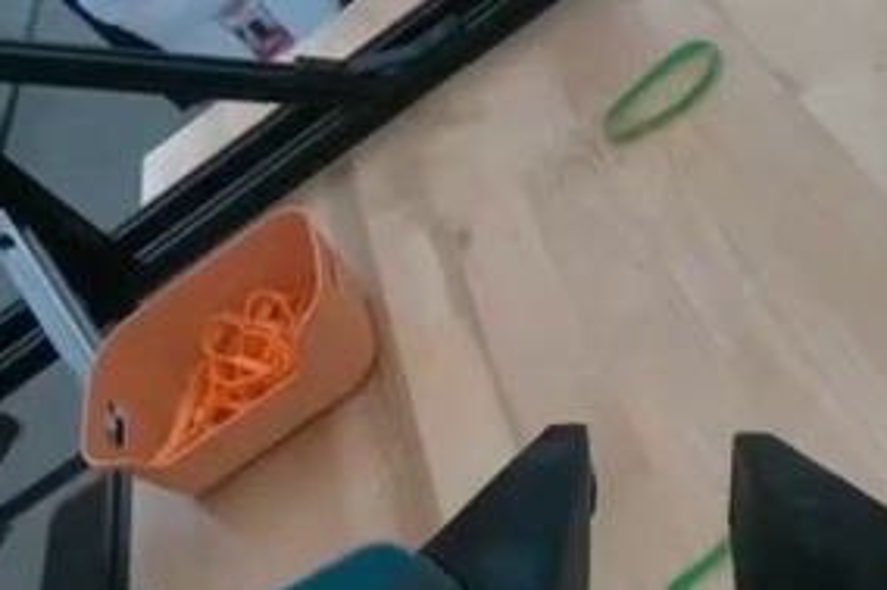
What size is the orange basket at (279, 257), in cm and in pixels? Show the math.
Physical span ≈ 16.0 cm
Edge pixels: (85, 457), (348, 276)
Apparent span = √((348 − 85)² + (457 − 276)²) = 319 px
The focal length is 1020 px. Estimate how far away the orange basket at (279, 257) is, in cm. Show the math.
Distance = focal length × physical span ÷ apparent span = 1020 × 16.0 ÷ 319 = 51.2 cm
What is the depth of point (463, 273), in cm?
53.4
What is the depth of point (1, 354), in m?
0.721
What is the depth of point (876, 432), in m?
0.363
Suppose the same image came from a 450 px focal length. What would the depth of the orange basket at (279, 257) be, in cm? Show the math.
Distance = focal length × physical span ÷ apparent span = 450 × 16.0 ÷ 319 = 22.6 cm
